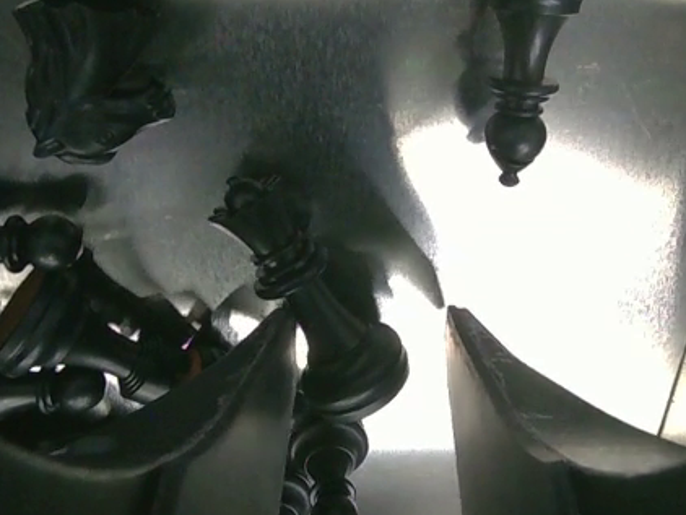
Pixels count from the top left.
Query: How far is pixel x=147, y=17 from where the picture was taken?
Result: About 106 mm
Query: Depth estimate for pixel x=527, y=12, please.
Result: About 106 mm
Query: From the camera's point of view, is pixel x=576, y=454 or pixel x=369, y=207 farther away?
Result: Pixel x=369, y=207
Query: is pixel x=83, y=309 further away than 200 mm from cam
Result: No
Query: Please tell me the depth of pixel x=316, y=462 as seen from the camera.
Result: About 155 mm
